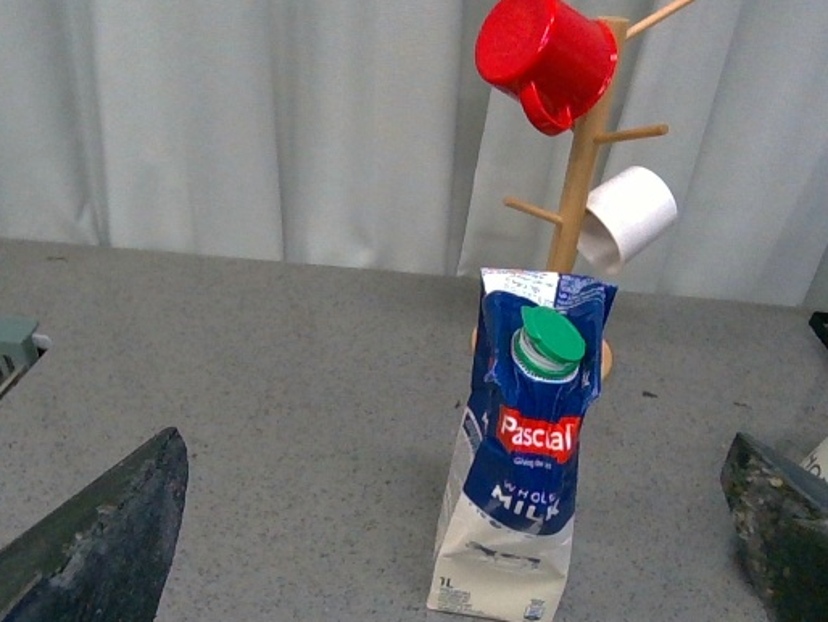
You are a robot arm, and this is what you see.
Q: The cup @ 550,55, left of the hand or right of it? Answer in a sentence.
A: Relative to the gripper, the cup @ 550,55 is on the right.
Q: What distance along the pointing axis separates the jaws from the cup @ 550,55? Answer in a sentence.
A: The along-axis distance from the fingertips to the cup @ 550,55 works out to 35.1 cm.
